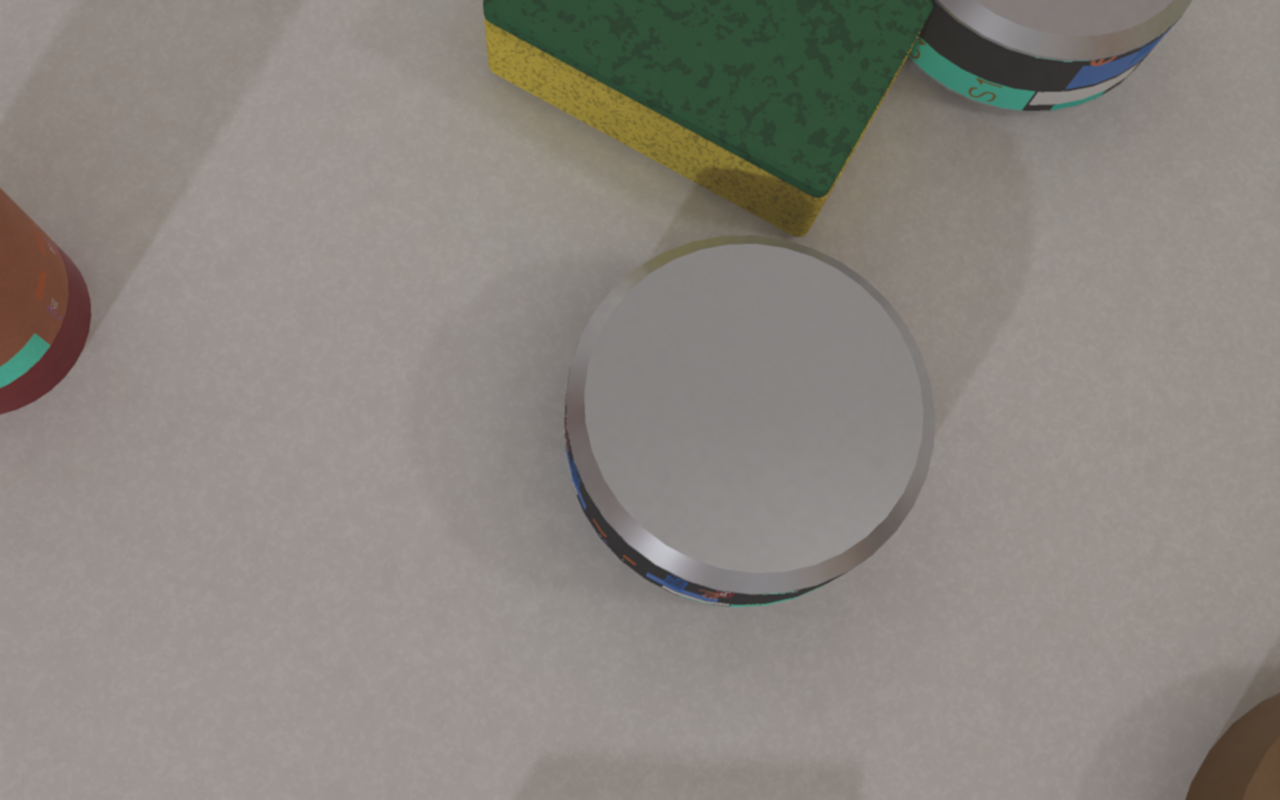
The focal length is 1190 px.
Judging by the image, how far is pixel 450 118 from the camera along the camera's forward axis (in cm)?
31.9

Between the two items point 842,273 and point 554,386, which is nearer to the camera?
point 842,273

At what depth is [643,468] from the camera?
261 mm

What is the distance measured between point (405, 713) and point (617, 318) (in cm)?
10.4

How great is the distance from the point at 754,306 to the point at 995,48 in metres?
0.100

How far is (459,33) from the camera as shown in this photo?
1.071 ft

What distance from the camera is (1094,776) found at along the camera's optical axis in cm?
28.4

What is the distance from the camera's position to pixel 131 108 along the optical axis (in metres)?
0.313

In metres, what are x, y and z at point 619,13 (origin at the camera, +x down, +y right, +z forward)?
(-0.097, -0.005, 0.297)

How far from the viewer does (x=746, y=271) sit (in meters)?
0.275

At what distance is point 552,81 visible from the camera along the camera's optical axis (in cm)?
30.9

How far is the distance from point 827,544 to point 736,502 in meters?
0.022

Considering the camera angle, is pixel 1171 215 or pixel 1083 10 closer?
pixel 1083 10

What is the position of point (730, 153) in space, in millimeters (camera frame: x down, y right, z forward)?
(-62, 23, 296)

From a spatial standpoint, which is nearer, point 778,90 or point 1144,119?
point 778,90

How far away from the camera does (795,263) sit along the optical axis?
277 mm

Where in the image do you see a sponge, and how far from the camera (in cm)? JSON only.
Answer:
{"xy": [717, 84], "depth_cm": 29.3}

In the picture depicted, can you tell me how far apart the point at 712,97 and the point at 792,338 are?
0.217ft
